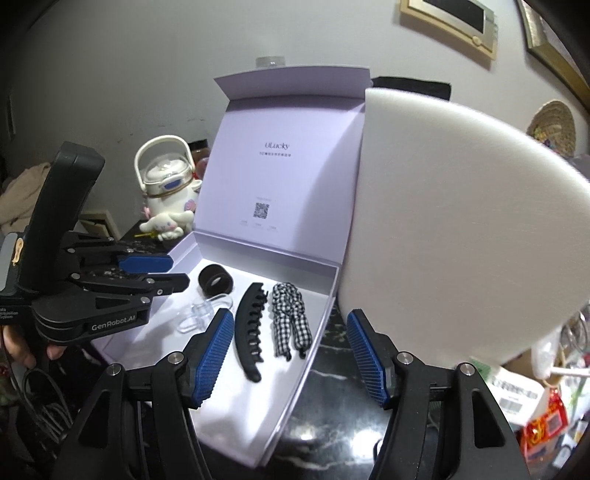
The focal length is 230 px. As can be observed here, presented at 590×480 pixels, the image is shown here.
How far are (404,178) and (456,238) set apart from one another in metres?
0.056

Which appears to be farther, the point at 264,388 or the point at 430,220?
the point at 264,388

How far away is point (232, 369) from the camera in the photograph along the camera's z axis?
0.218 metres

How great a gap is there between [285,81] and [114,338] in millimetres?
398

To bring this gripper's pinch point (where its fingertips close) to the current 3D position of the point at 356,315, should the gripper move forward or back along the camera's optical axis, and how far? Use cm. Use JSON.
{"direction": "back", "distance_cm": 2.0}

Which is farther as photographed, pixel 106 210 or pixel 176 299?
pixel 106 210

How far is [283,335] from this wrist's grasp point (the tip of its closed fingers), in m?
0.110

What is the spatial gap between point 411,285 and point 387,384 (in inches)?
4.74

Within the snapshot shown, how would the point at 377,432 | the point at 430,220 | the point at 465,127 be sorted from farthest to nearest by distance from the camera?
the point at 377,432 > the point at 430,220 > the point at 465,127

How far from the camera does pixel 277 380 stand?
8.22 inches

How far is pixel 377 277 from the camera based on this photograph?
203 mm

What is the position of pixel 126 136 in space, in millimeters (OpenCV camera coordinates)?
(-516, -363, 505)

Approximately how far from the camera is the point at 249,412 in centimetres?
18.2

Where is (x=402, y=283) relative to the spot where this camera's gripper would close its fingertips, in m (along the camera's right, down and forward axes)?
(0.093, -0.011, 0.046)

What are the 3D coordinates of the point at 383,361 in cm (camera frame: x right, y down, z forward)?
(3.5, 4.1, 7.4)

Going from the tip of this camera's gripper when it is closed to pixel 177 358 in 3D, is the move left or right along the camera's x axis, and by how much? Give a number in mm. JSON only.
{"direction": "left", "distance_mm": 45}

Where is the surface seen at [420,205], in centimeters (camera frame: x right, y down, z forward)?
(8.8, -3.2, 13.5)

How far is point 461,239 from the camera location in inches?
4.39

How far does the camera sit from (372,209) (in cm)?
19.5

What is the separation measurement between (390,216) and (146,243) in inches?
17.23

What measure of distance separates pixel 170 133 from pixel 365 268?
586 millimetres

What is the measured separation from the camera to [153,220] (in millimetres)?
294

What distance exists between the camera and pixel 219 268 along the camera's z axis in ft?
0.923

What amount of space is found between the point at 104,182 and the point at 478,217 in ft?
3.372

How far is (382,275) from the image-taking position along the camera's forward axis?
195 millimetres

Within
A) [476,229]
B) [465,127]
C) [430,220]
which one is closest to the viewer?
[465,127]

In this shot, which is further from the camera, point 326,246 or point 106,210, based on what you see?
point 106,210
